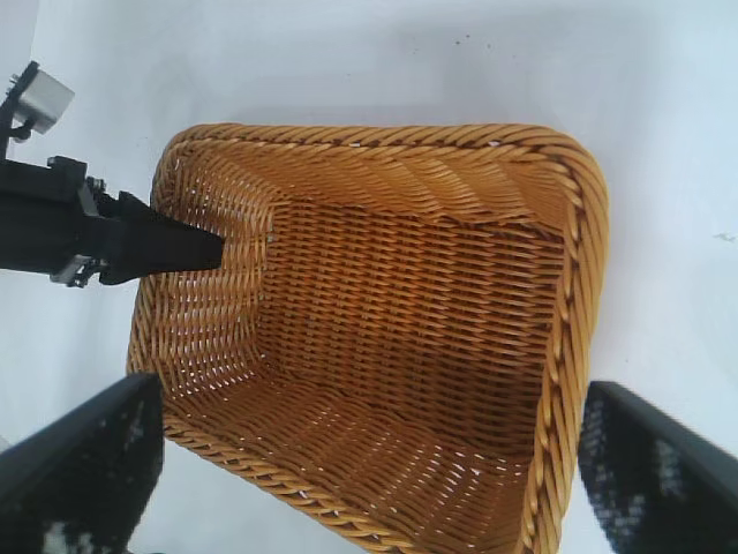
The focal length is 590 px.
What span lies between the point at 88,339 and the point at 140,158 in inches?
6.61

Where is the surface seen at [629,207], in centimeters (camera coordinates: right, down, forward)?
(12.3, -2.8, 28.9)

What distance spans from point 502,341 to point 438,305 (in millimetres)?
42

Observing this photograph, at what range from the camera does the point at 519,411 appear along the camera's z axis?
0.306 metres

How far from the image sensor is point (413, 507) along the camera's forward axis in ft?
0.911

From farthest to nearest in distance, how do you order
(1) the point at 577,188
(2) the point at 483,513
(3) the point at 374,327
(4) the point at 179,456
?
(4) the point at 179,456 → (3) the point at 374,327 → (2) the point at 483,513 → (1) the point at 577,188

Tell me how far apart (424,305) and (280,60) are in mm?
206

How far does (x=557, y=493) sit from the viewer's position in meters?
0.224

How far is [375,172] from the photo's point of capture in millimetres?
301

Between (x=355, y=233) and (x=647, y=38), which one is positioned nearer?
(x=647, y=38)

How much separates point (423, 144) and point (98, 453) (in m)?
0.196

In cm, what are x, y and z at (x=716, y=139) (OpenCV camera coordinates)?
(15.4, -5.7, 27.0)

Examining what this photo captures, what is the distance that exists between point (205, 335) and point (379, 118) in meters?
0.180

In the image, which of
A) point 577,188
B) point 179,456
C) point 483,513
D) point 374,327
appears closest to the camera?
point 577,188

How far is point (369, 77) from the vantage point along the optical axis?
37.5 cm

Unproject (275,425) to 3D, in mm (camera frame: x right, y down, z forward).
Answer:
(-57, 93, 346)

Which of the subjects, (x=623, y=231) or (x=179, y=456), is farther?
(x=179, y=456)

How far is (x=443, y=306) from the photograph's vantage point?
334mm

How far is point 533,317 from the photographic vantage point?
305 mm

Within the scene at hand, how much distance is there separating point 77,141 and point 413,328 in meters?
0.395

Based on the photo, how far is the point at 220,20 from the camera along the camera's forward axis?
1.495 feet

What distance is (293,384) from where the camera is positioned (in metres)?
0.387

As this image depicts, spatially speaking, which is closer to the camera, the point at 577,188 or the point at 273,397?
the point at 577,188
